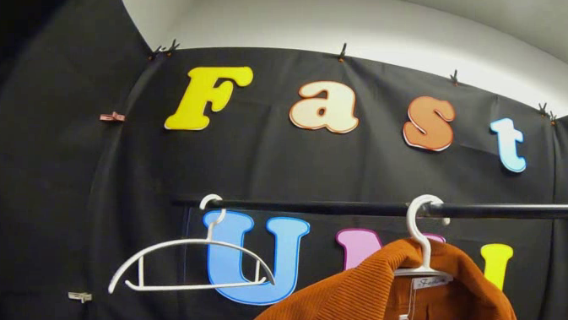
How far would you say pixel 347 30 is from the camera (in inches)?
62.27

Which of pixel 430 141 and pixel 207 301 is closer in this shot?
pixel 207 301

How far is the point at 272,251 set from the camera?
2.444ft

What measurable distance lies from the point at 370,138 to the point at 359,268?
703 millimetres

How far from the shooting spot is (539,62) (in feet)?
4.34

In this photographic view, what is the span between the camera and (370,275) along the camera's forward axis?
220mm

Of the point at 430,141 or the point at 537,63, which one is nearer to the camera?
the point at 430,141

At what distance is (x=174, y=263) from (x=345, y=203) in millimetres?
698

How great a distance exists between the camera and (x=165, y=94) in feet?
3.31

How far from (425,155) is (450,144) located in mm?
118

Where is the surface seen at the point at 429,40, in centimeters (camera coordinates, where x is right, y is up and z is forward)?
(88.3, 99.8, 151.4)

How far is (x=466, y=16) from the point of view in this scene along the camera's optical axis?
1589mm

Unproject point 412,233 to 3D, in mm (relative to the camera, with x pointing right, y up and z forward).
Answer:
(134, -88, 252)

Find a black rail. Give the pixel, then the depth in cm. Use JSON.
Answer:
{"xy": [556, 209], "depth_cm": 16.6}

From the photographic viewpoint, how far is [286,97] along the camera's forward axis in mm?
954

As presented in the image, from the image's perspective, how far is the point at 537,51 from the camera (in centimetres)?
136.1

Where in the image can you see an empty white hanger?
(189,269)

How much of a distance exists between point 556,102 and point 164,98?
236.5cm
